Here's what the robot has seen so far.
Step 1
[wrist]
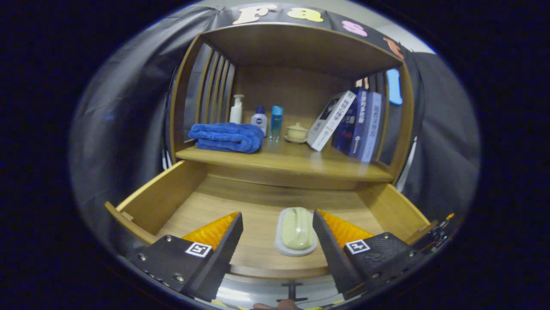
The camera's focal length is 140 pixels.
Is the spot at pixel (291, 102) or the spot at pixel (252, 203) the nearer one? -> In the comparison between the spot at pixel (291, 102) and the spot at pixel (252, 203), the closer to the camera is the spot at pixel (252, 203).
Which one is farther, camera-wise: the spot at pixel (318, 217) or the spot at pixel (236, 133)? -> Ranking the spot at pixel (318, 217) and the spot at pixel (236, 133) by depth, the farther comes out as the spot at pixel (236, 133).
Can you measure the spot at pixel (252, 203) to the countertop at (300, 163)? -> The distance of the spot at pixel (252, 203) from the countertop at (300, 163) is about 158 millimeters.
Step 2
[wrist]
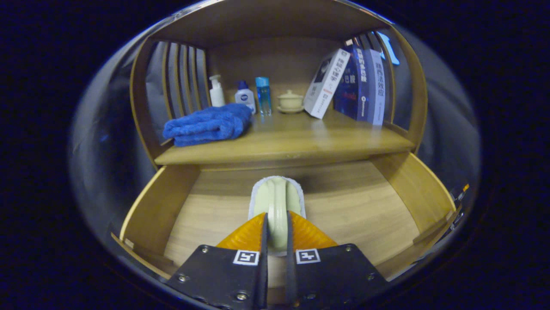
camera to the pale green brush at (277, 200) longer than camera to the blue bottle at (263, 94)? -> no
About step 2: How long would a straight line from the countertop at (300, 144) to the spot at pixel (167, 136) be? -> A string stretched from the countertop at (300, 144) to the spot at pixel (167, 136) would measure 271 millimeters.
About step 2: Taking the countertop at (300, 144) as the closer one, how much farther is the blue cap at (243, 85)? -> Behind the countertop at (300, 144), at a greater camera distance, sits the blue cap at (243, 85), by 160 millimeters.
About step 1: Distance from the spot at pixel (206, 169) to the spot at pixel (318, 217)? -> The direct distance between the spot at pixel (318, 217) and the spot at pixel (206, 169) works out to 370 millimeters.
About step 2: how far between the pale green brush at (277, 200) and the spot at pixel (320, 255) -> The spot at pixel (320, 255) lies at a distance from the pale green brush at (277, 200) of about 90 millimeters.
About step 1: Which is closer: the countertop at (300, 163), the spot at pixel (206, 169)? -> Between the countertop at (300, 163) and the spot at pixel (206, 169), the one that comes first in depth is the countertop at (300, 163).
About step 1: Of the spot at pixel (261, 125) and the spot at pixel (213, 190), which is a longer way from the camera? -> Ranking the spot at pixel (261, 125) and the spot at pixel (213, 190) by depth, the farther comes out as the spot at pixel (261, 125).
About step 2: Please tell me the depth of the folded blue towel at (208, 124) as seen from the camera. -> In camera coordinates, the folded blue towel at (208, 124) has a depth of 222 millimeters.
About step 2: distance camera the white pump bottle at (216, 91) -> The white pump bottle at (216, 91) lies at roughly 373 millimeters from the camera.
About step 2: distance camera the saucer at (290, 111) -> In camera coordinates, the saucer at (290, 111) has a depth of 387 millimeters.
